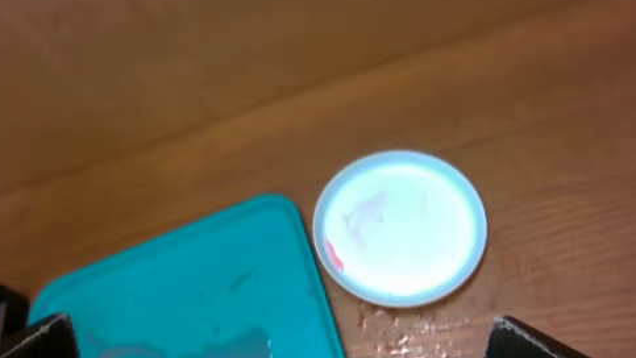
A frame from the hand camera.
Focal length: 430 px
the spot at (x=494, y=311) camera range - 439 millimetres.
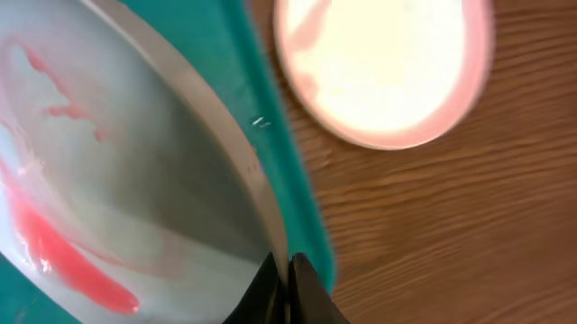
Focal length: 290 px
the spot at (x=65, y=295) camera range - 140 millimetres.
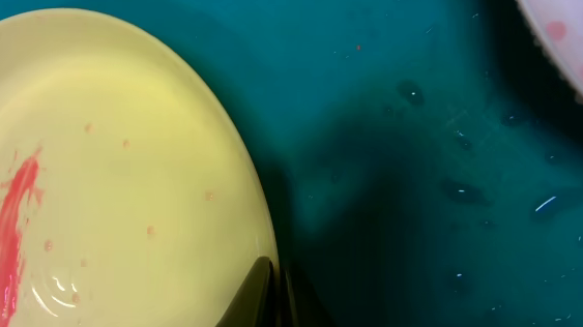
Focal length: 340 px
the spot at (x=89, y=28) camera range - 119 millimetres.
